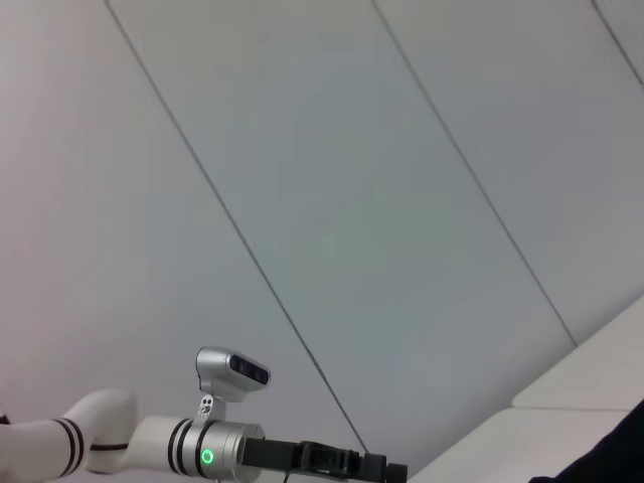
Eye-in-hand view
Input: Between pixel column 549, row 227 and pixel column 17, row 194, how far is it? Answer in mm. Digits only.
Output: 803
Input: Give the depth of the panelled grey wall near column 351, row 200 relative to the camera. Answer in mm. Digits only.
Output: 936
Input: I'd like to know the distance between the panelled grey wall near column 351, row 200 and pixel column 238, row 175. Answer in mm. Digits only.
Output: 175
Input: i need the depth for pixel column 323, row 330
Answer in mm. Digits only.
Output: 903
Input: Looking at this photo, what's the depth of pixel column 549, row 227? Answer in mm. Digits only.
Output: 1006
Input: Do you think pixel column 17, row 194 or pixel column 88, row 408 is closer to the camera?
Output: pixel column 88, row 408
